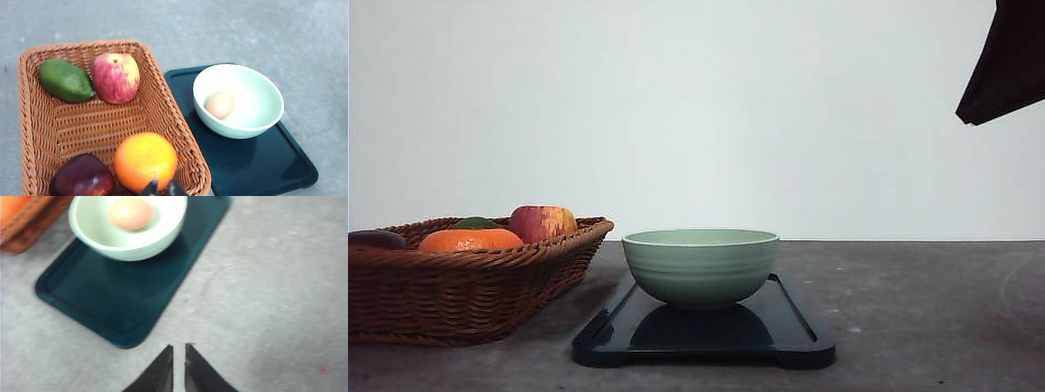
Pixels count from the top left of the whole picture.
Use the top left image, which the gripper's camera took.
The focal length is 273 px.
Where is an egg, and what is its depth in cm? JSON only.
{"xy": [220, 105], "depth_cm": 44.6}
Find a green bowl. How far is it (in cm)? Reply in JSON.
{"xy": [240, 102], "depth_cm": 46.7}
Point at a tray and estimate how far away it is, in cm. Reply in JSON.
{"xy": [254, 162], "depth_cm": 41.0}
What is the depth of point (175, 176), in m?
0.351
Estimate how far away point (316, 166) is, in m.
0.423
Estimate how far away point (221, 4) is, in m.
0.705
